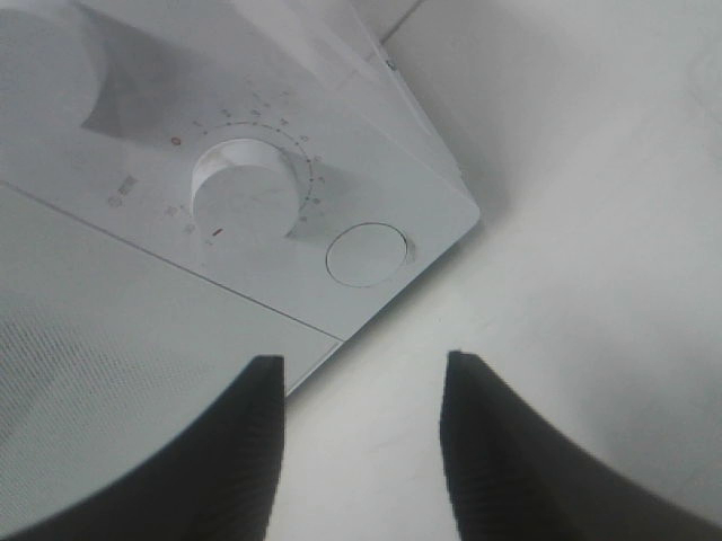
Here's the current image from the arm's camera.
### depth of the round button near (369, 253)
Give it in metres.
0.235

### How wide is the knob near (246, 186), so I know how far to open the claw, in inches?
1.4

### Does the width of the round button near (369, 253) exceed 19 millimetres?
Yep

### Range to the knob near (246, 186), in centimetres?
18.6

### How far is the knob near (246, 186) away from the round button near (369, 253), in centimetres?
6.8

